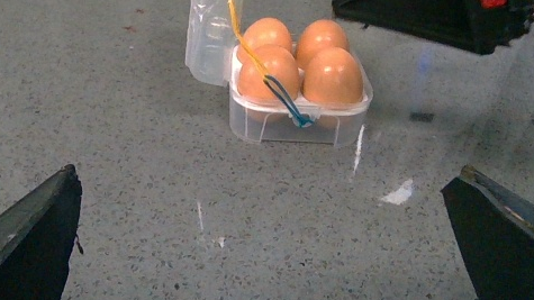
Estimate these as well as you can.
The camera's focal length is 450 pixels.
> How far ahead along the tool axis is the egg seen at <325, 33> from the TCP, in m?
0.238
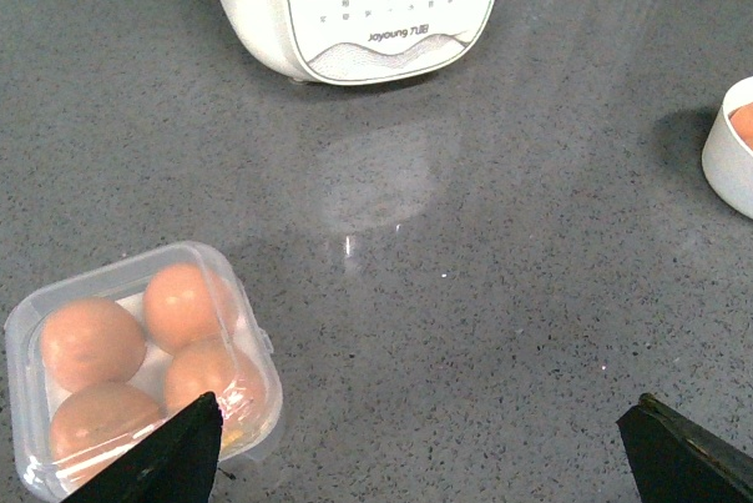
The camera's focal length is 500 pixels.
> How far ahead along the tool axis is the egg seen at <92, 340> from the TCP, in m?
0.096
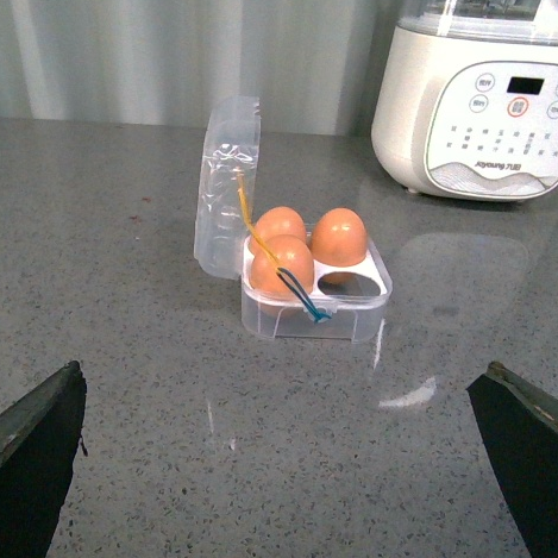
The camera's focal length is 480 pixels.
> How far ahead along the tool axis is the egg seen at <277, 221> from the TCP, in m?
0.238
